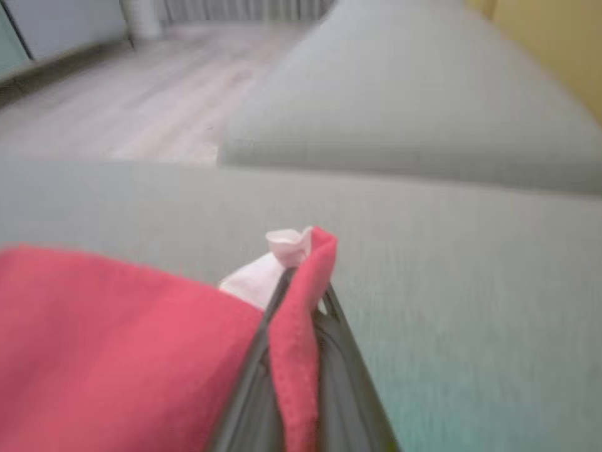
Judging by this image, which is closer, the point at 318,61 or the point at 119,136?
the point at 318,61

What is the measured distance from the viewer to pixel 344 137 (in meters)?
0.411

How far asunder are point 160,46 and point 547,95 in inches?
114.88

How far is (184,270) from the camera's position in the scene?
0.176 meters

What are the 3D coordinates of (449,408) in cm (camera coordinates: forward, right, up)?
(11.4, 5.8, -7.2)

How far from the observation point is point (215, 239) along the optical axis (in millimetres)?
198

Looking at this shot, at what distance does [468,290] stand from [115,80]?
7.708 ft

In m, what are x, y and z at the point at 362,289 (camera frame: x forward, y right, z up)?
(0.161, 0.032, -0.033)

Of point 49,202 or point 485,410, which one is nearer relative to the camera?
point 485,410

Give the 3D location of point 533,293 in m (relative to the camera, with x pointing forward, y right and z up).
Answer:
(0.156, 0.120, -0.035)

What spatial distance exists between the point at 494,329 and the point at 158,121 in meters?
1.511

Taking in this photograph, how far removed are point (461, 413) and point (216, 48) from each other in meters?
2.739

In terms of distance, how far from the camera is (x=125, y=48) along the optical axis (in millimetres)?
2634

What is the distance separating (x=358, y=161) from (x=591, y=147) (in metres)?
0.275

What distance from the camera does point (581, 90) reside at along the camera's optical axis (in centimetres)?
52.4

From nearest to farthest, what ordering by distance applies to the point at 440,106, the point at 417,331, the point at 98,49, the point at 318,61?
1. the point at 417,331
2. the point at 440,106
3. the point at 318,61
4. the point at 98,49

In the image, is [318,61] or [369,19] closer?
[318,61]

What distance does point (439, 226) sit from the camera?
20.2 cm

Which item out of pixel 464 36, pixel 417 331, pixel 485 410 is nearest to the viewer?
pixel 485 410

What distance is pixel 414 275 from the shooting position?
6.60 inches

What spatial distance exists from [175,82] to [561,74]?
1.784 meters

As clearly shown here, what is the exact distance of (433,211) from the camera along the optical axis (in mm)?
215

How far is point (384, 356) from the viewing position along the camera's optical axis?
13.2 centimetres
